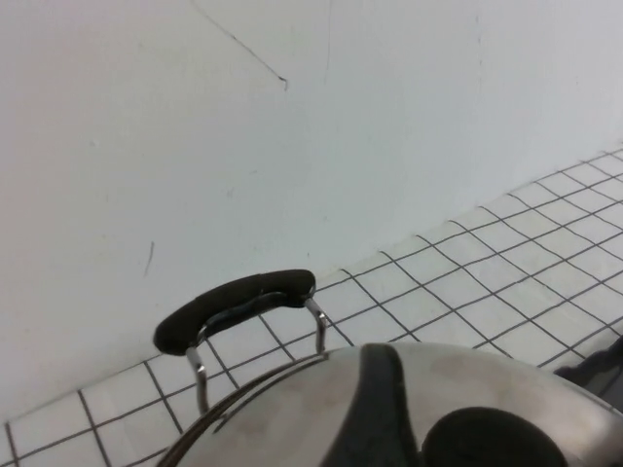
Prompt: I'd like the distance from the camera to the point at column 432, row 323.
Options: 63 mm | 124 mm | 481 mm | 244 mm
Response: 481 mm

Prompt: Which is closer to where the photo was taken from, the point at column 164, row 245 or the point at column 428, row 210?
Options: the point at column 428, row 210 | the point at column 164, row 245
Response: the point at column 164, row 245

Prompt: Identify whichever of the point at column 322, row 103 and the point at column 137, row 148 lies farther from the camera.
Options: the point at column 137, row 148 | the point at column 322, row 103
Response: the point at column 322, row 103

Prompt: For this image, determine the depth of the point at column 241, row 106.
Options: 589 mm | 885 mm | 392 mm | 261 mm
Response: 392 mm

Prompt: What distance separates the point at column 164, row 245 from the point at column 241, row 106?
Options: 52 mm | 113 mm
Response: 113 mm

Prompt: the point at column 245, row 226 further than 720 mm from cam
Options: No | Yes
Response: No

